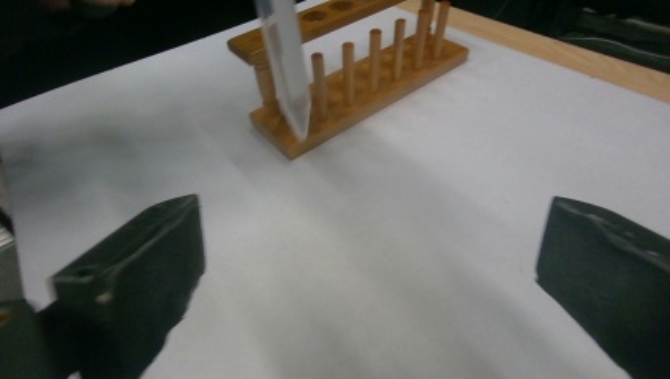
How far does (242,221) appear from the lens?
0.828ft

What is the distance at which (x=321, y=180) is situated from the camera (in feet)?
0.90

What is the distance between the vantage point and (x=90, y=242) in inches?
9.70

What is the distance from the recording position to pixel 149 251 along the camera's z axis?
64 millimetres

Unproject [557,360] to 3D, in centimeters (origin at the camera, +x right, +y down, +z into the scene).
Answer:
(11.6, 9.0, 17.7)

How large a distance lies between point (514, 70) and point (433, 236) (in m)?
0.24

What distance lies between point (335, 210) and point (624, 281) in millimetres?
198

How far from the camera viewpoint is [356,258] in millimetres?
226

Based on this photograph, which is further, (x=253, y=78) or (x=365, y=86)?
(x=253, y=78)

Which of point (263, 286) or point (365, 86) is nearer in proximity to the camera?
point (263, 286)

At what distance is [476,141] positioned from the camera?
294 mm

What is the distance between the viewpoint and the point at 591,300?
0.234ft

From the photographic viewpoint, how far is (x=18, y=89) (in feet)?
1.40

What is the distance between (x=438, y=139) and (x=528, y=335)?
16.7 cm

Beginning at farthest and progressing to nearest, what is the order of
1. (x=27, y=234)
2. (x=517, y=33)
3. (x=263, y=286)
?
(x=517, y=33)
(x=27, y=234)
(x=263, y=286)

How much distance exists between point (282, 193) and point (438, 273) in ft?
0.42

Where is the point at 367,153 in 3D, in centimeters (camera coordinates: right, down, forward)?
(2.8, -3.0, 29.4)

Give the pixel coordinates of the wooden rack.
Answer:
[356,87]
